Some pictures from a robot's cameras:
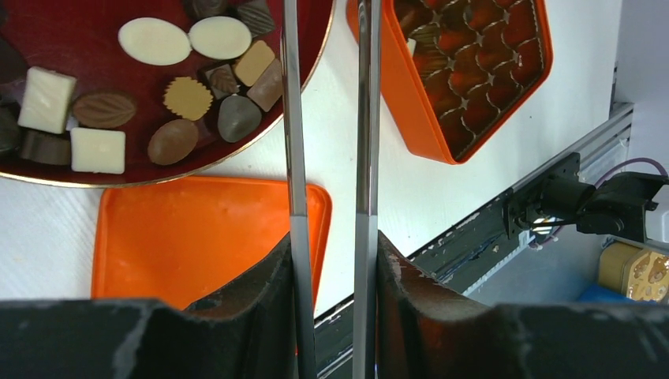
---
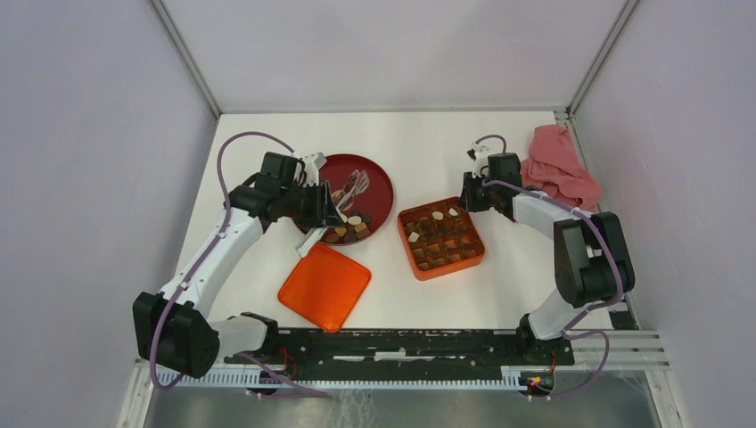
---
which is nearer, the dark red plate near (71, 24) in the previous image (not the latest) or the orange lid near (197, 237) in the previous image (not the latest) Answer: dark red plate
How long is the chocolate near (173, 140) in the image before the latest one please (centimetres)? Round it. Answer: 4
